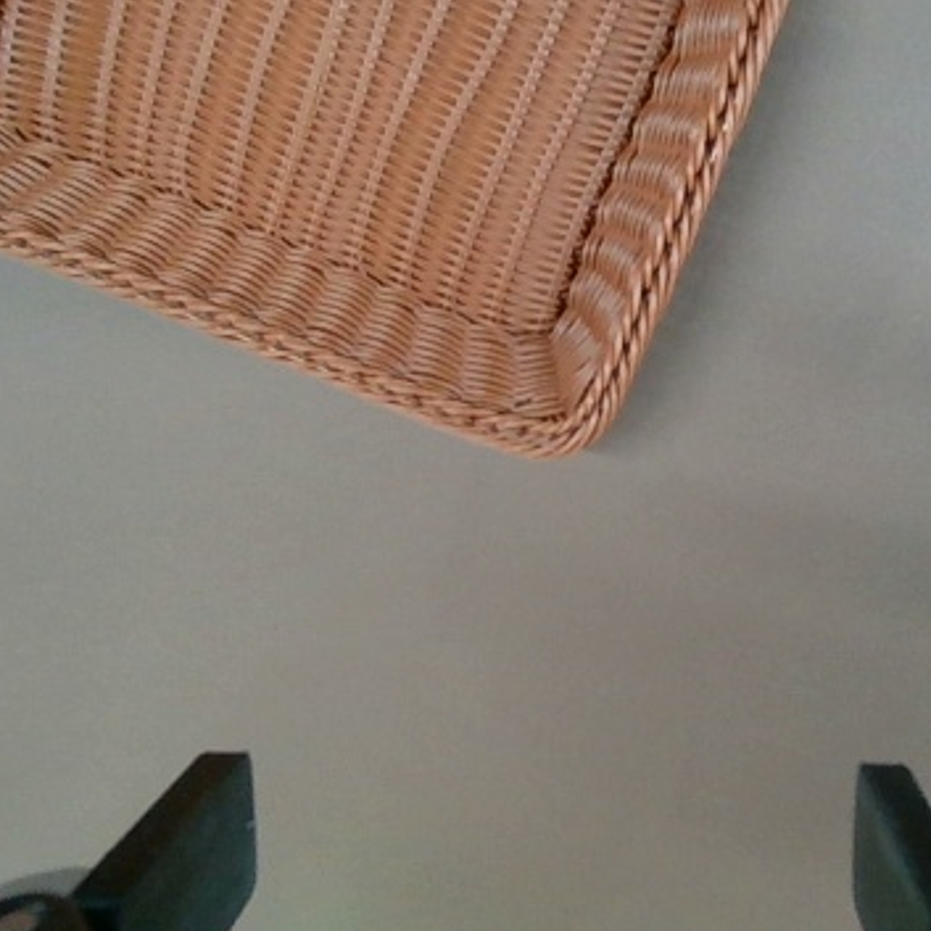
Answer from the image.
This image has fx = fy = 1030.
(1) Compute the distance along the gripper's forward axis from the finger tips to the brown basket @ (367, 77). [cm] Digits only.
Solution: 30.1
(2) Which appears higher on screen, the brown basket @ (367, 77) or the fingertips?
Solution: the brown basket @ (367, 77)
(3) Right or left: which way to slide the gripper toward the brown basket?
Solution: left
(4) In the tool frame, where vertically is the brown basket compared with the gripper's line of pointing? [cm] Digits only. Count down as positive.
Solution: -19.2
